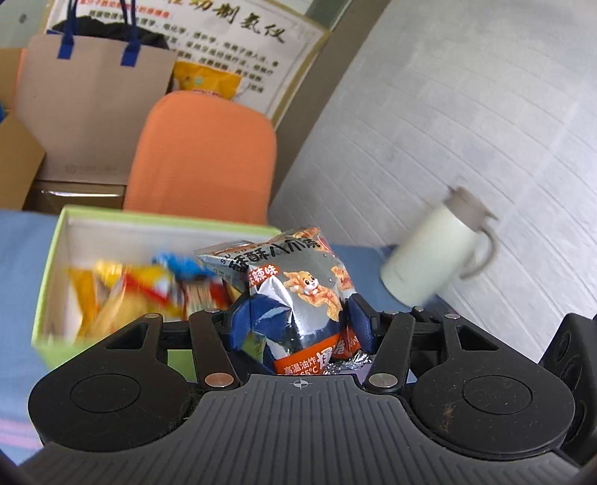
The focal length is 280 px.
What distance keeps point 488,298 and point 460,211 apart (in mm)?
216

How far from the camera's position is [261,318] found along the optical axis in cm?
13.0

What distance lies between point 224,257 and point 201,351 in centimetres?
8.0

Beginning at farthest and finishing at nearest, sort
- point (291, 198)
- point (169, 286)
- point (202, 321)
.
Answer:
point (291, 198) → point (169, 286) → point (202, 321)

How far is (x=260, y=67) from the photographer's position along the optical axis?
2.687ft

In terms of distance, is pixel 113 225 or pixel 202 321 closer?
pixel 202 321

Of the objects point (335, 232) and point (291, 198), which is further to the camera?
point (291, 198)

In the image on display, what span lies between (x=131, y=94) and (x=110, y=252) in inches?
18.66

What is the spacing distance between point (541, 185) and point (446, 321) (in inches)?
22.21

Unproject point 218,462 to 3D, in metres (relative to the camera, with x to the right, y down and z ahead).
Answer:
(-0.015, 0.040, 0.035)

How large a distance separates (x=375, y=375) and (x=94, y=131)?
75.4cm

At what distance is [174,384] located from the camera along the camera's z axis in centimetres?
5.6

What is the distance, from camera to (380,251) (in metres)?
0.684

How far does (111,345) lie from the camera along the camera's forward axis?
0.222 feet

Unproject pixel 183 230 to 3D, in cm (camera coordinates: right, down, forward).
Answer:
(-14.2, -0.5, 30.5)

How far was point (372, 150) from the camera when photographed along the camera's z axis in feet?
2.645

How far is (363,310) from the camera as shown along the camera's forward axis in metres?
0.123

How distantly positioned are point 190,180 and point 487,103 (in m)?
0.738

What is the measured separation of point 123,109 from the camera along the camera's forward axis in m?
0.523

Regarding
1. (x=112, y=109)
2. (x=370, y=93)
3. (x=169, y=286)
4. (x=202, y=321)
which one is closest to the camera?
(x=202, y=321)

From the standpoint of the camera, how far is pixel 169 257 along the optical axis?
0.269m

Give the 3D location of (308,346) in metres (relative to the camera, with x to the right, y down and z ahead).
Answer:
(0.002, 0.055, 0.130)

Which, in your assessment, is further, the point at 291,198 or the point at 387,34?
the point at 291,198
